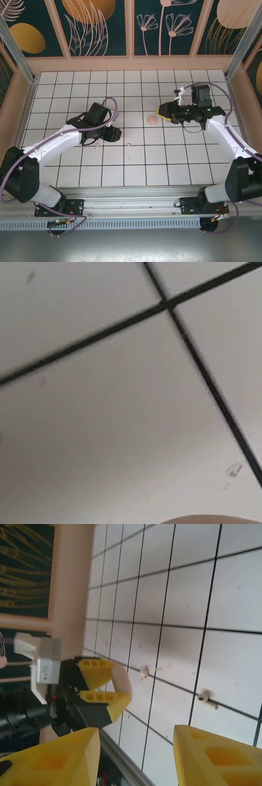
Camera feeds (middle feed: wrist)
> Does point x=113, y=450 lie beyond 41 cm of the camera? Write 1 for yes and 0 for no.
0
> What distance separates point x=42, y=341 from the camera?
20.5 cm
> depth from camera for point x=149, y=479
19.6 cm
> From this vantage point, how far off is point x=52, y=435?
19.9 cm
> Has point x=118, y=352 got more than 11 cm of space between it and the camera? Write 1 for yes and 0 for no.
1
> Tell me the distance from the camera to point x=39, y=268.
21.0 cm
> What's the range from the camera to point x=87, y=415?
20.0 cm
